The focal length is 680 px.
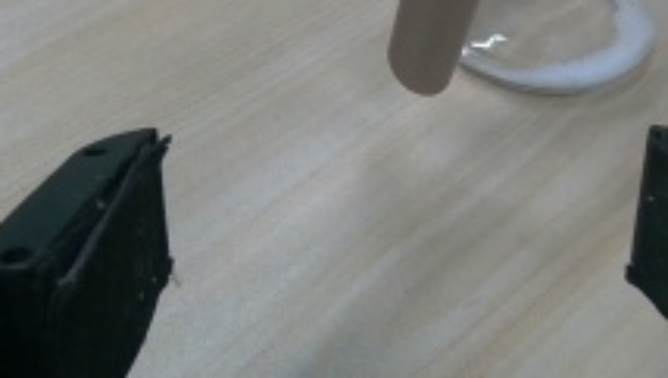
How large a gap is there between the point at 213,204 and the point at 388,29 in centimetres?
7.8

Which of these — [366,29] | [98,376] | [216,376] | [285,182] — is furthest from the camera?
[366,29]

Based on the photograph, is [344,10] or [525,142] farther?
[344,10]

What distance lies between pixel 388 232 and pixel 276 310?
1.31 inches

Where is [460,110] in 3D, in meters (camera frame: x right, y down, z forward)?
(0.036, -0.022, 0.188)

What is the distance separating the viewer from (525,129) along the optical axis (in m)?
0.187

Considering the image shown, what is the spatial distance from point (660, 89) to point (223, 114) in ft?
0.425

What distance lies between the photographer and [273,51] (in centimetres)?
19.4

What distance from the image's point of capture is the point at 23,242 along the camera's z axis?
0.069 metres

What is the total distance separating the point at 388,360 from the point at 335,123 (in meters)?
0.065

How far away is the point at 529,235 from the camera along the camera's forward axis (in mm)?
170

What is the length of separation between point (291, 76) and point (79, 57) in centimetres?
5.9

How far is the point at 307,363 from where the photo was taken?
0.488 ft

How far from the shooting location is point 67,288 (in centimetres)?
6.9

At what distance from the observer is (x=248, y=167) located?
0.568 feet

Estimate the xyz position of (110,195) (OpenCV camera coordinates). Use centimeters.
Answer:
(-2.6, 0.1, 8.1)

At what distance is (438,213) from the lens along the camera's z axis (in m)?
0.171

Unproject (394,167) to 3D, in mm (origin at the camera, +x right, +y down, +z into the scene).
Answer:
(16, -6, 177)

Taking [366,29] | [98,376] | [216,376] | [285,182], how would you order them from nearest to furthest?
1. [98,376]
2. [216,376]
3. [285,182]
4. [366,29]

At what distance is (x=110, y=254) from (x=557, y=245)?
12.0 centimetres

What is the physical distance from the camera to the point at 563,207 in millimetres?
174

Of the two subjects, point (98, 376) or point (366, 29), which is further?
point (366, 29)

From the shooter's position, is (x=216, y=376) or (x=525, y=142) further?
(x=525, y=142)
